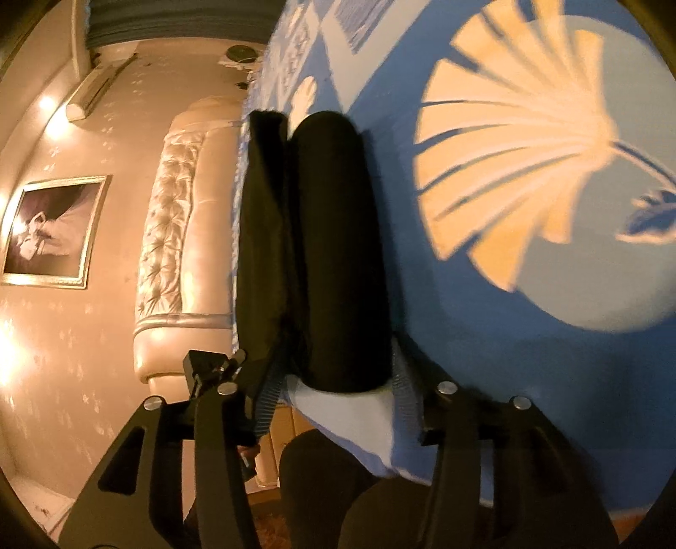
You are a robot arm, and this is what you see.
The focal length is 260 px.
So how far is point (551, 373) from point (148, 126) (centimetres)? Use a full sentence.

As the crow flies, point (551, 373) to point (148, 126) is 255.2 centimetres.

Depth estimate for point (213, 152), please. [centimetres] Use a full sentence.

Point (213, 152) is at a depth of 136.9 centimetres.

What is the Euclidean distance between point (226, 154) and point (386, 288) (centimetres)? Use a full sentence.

Between point (226, 154) and point (386, 288), the distance is 162.2 centimetres.

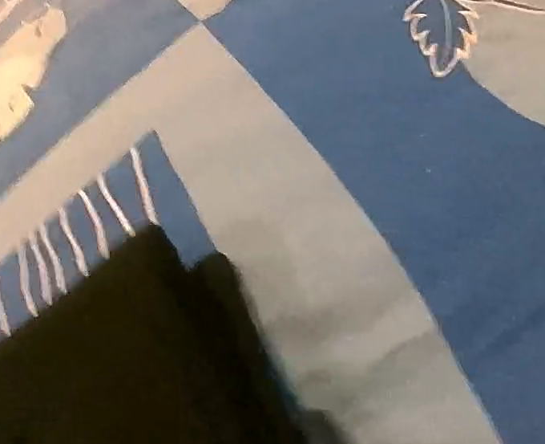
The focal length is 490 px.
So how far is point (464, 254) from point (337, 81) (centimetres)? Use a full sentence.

As the crow flies, point (464, 254) to point (337, 81) is 7.4 centimetres.

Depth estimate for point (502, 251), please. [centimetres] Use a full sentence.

Point (502, 251) is at a depth of 11.4 centimetres.

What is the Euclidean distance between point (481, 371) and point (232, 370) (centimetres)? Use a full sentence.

Between point (481, 371) and point (232, 370), the distance is 6.9 centimetres.

